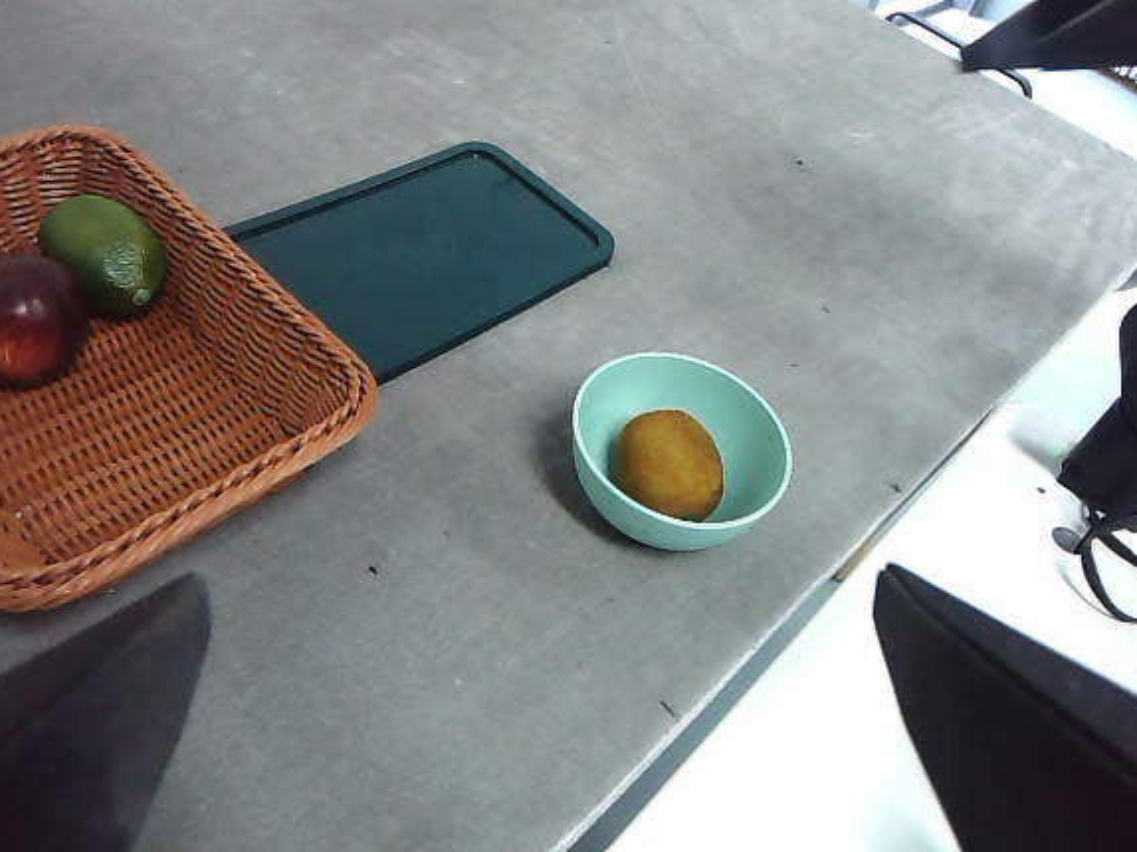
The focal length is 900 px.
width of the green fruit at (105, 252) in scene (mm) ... 47
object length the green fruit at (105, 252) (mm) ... 73
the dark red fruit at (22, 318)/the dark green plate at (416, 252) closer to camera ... dark red fruit
